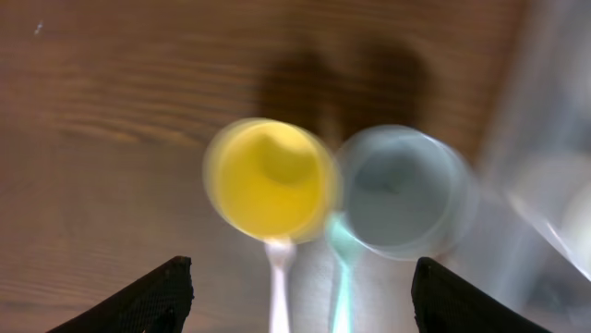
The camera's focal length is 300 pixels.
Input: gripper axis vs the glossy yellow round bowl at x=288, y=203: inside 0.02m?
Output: no
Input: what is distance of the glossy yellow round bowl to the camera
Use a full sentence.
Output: Looking through the camera, the glossy yellow round bowl is about 0.219m away.
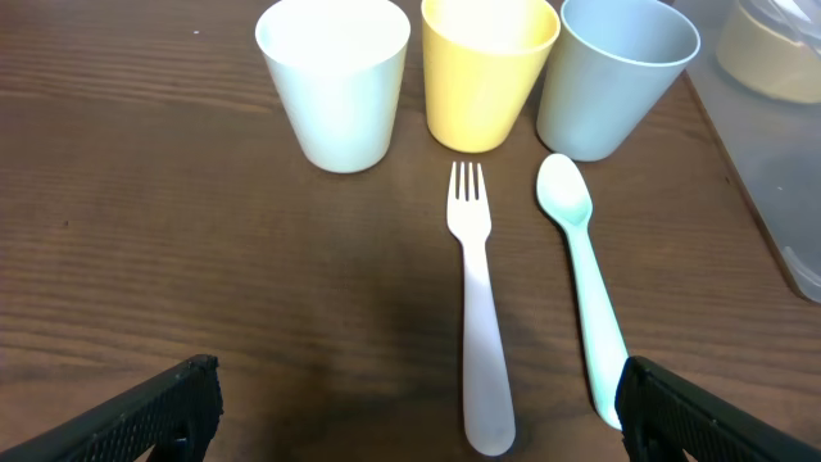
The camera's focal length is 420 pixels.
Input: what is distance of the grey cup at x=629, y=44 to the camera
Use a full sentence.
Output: Looking through the camera, the grey cup is about 0.263m away.
